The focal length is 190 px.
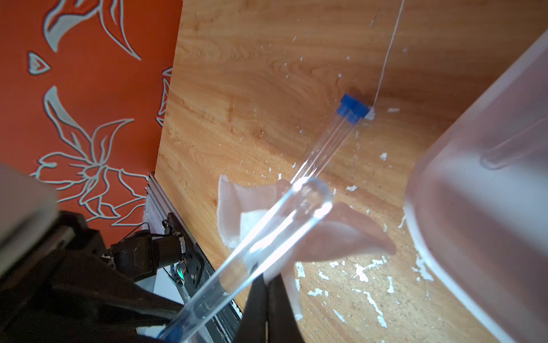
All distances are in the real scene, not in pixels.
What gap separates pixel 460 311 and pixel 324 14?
31.2cm

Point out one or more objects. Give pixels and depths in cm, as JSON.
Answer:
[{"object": "translucent white tub", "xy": [474, 208], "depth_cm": 14.8}]

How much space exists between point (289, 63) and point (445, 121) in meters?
0.194

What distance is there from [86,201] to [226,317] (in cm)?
55.6

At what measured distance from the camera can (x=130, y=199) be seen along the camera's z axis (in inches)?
26.59

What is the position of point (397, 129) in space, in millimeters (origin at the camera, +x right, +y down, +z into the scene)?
(127, -34, 188)

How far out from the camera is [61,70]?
0.456 m

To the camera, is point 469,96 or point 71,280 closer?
point 71,280

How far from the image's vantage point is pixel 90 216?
0.614 metres

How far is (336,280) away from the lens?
22.4cm

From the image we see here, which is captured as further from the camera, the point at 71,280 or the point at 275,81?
the point at 275,81

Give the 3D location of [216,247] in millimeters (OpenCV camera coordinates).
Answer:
(-106, 153, 392)

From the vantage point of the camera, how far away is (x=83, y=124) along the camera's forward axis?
519 mm

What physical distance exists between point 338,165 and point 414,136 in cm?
7.6

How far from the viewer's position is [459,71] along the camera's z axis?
6.26 inches

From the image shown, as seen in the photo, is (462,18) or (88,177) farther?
(88,177)

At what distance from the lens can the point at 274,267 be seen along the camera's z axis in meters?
0.079

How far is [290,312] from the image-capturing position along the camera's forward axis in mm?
67
